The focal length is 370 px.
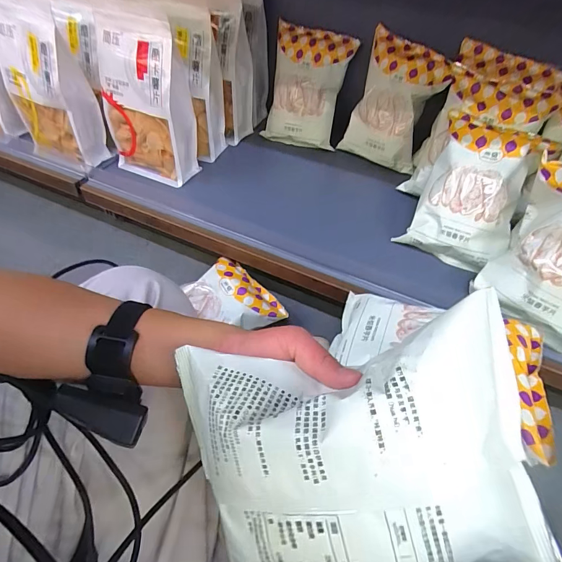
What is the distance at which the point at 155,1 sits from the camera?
1.950 ft

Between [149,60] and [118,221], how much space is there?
337 millimetres

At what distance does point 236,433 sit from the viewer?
213mm

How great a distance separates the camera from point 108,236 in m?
0.800

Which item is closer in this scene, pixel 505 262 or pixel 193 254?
pixel 505 262

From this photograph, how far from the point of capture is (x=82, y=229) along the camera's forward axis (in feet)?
2.718

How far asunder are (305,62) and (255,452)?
27.81 inches

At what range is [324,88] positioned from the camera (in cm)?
71.3

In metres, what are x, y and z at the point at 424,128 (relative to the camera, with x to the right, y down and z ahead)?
(0.275, -0.291, 0.698)

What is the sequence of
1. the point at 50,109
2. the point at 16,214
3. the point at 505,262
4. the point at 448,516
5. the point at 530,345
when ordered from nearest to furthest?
the point at 448,516, the point at 530,345, the point at 505,262, the point at 50,109, the point at 16,214

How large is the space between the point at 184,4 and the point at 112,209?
370 millimetres

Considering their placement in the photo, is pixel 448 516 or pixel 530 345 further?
pixel 530 345

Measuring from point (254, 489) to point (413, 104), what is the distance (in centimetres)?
65.4

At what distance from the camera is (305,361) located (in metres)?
0.259

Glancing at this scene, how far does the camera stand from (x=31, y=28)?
58.7 centimetres

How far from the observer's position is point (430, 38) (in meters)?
0.660

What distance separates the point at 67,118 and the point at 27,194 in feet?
1.105

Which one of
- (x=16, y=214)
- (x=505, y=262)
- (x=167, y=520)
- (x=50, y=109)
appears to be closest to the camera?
(x=167, y=520)

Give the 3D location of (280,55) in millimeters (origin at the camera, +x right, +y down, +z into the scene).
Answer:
(-1, -449, 727)

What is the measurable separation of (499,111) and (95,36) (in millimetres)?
674

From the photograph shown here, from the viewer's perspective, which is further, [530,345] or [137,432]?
[530,345]

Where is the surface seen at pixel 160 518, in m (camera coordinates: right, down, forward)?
(-0.110, 0.217, 0.334)

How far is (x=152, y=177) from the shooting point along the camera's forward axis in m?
0.712
